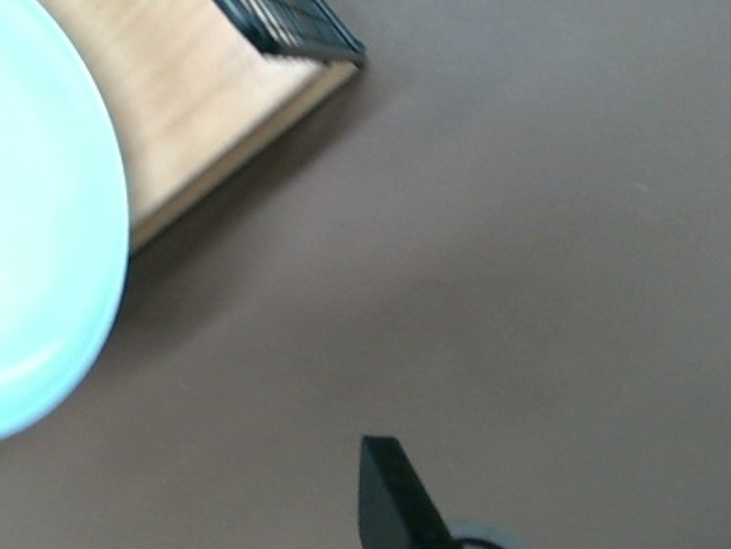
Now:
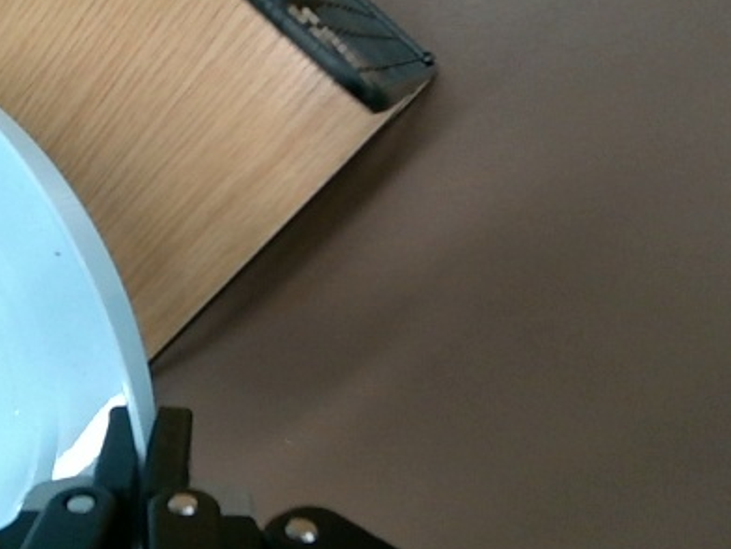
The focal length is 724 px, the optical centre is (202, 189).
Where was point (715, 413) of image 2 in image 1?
[562, 376]
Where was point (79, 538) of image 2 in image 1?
on the gripper
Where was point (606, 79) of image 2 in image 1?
[500, 56]
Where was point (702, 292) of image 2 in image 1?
[562, 262]
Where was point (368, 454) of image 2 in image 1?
[249, 395]
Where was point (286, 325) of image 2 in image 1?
[185, 265]
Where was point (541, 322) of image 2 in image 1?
[419, 279]
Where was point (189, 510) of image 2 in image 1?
on the gripper
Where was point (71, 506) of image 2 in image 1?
on the gripper
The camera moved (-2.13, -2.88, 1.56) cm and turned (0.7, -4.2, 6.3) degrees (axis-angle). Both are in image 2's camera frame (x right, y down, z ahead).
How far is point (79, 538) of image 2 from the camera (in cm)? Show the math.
In image 1: it moves with the camera, so can't triangulate
Depth ≈ 10.8 cm
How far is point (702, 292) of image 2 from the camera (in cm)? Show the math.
In image 1: (562, 262)
Lens distortion: small
Without the rotation = (562, 262) rotated by (-0.7, 4.2, -6.3) degrees = (638, 229)
Disparity in x = 638 - 702 = -64 px
Pixels from centre = 638 - 202 = 436 px
Depth = (focal length · move right - pixels from centre · move ahead) / disparity = (724 · (-2.13) - 436 · 1.56) / (-64) = (-1542.12 - 680.16) / (-64) = -2222.28 / (-64) = 34.7 cm
